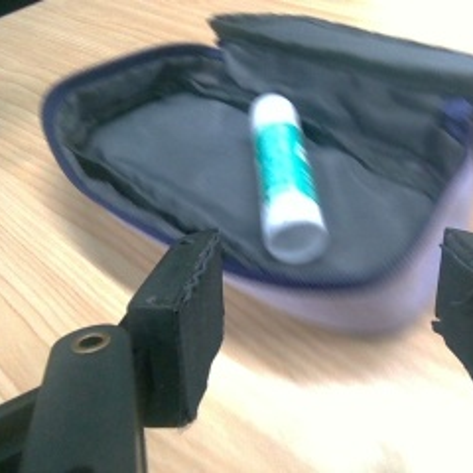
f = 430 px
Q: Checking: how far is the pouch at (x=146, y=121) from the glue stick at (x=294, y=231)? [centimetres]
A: 14.5 cm
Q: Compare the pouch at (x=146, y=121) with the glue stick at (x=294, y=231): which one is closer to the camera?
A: the glue stick
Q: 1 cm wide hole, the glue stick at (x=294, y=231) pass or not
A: no
